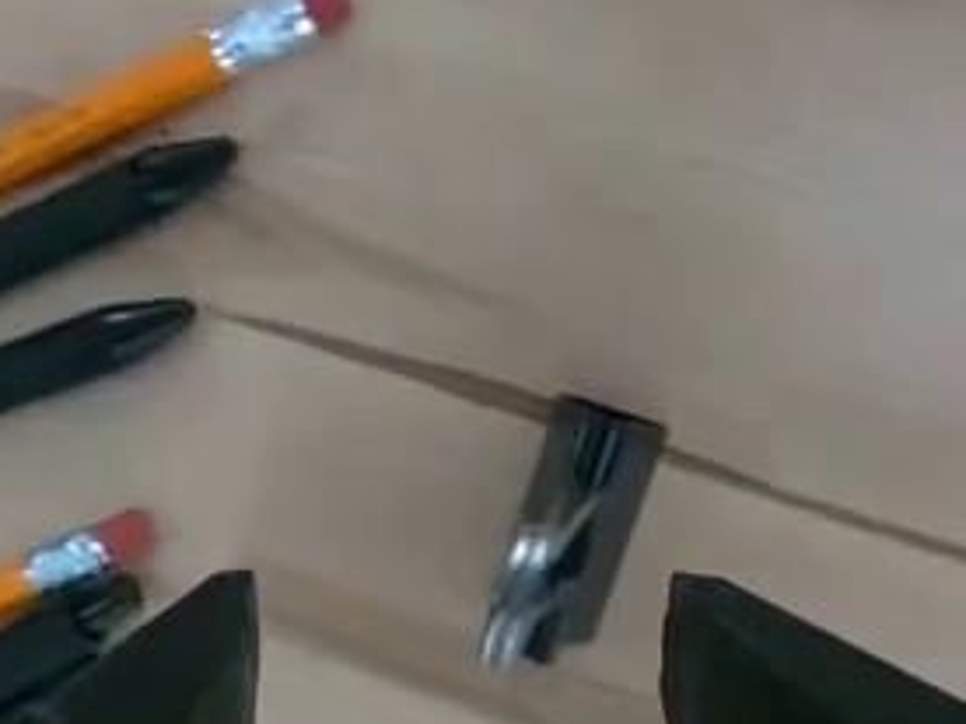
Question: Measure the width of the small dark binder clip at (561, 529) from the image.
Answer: approx. 0.015 m

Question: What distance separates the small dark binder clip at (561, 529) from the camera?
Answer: approx. 0.154 m

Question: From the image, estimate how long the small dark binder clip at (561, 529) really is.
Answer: approx. 0.037 m

